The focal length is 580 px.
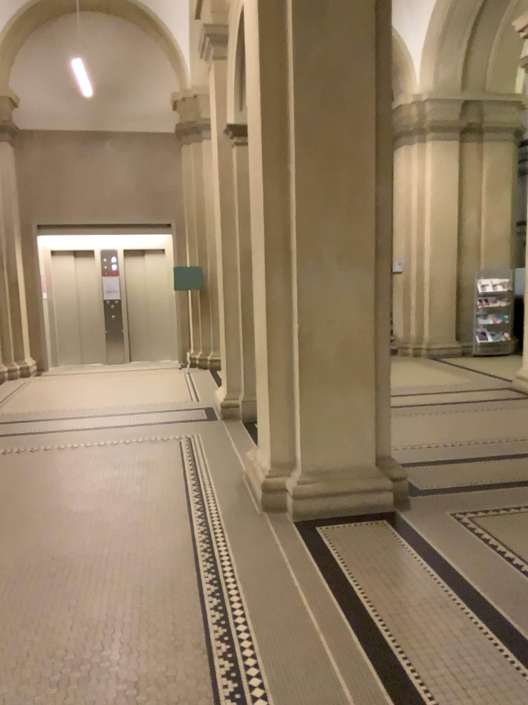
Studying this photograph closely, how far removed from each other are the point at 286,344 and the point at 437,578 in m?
1.70

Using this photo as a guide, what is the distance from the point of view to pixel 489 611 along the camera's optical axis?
274cm

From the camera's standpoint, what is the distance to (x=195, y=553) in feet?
11.2

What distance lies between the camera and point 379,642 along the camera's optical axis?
255cm

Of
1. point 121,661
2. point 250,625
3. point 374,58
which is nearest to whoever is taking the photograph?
point 121,661

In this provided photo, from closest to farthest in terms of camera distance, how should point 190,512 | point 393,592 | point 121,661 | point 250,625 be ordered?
point 121,661, point 250,625, point 393,592, point 190,512

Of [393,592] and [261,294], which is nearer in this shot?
[393,592]

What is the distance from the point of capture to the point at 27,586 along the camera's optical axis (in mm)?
3080

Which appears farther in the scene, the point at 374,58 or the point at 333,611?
the point at 374,58

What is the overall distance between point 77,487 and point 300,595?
7.40 feet

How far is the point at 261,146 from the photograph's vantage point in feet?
12.8

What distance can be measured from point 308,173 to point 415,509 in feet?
7.73

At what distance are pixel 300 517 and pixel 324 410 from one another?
73 cm

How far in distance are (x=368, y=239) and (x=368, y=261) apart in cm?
14

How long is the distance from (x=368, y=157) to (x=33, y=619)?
10.7 feet

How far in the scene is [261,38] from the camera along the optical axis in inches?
150

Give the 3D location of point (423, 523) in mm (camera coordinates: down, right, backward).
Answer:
(1150, 1036, -3730)

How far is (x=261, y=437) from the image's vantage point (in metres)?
4.16

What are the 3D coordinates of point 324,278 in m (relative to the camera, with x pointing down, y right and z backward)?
(-0.44, 0.41, -3.81)

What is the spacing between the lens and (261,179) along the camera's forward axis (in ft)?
12.9

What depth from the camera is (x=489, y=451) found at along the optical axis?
4.83 m

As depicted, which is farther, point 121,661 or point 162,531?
point 162,531

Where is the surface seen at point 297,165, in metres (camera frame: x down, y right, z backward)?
(-1.15, 0.22, -3.71)
